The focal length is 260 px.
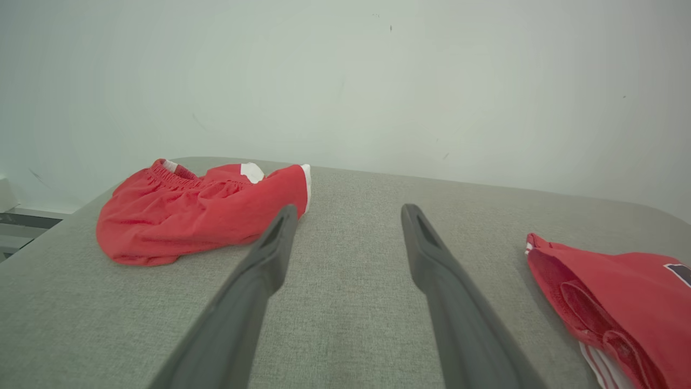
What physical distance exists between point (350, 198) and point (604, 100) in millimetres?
674

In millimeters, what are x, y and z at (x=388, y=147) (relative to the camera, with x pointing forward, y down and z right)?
(625, -140, 101)

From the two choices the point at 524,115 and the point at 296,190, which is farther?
the point at 524,115

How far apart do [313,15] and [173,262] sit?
508mm

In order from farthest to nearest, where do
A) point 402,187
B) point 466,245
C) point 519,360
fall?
point 402,187 → point 466,245 → point 519,360

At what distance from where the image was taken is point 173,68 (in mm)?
539

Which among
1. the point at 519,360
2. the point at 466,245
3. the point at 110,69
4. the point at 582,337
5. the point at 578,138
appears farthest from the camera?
the point at 578,138

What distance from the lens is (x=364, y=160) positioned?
63.8cm

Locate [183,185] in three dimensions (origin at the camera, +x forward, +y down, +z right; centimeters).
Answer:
(30.1, -2.5, -19.1)

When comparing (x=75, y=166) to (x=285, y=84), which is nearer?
(x=285, y=84)

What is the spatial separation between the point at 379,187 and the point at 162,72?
1.747 ft

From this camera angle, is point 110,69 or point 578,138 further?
point 578,138

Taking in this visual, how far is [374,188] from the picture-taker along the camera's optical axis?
397mm

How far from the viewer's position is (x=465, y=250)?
293mm

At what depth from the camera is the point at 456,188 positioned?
438 mm

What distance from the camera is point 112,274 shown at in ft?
0.73

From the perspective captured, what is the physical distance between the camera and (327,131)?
60.4 cm

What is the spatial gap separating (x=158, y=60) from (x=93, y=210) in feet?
1.28

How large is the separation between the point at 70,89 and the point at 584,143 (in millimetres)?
1221

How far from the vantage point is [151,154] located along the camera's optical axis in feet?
2.05

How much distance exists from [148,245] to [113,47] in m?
0.57

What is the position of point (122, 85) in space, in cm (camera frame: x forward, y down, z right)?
(55.2, -26.6, -49.5)

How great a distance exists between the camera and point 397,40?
0.52 meters
